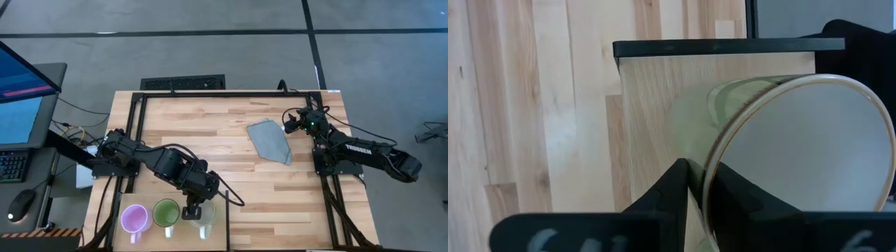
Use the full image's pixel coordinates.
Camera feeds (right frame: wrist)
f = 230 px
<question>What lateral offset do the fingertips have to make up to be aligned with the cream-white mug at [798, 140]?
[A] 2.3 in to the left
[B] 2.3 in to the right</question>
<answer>[B] 2.3 in to the right</answer>
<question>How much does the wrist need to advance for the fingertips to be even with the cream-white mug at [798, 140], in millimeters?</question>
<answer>18 mm</answer>
